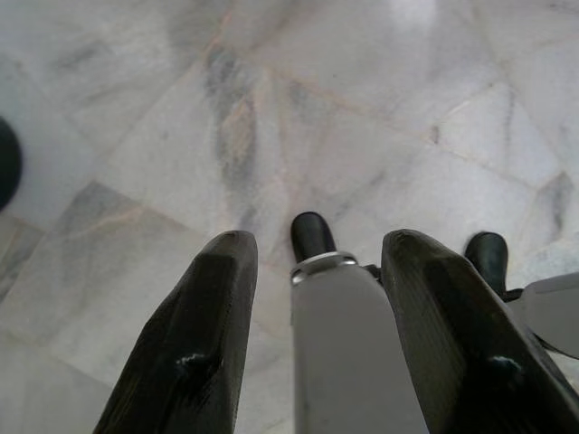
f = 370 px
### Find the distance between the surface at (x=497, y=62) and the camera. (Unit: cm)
65.2 centimeters

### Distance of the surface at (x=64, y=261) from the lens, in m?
0.680 meters

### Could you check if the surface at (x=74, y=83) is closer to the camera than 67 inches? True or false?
True

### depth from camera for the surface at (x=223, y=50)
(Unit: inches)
26.3 inches

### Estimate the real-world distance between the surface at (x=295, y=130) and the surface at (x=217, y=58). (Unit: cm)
19.6 centimeters

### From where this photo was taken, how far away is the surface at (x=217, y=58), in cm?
66.7 centimeters

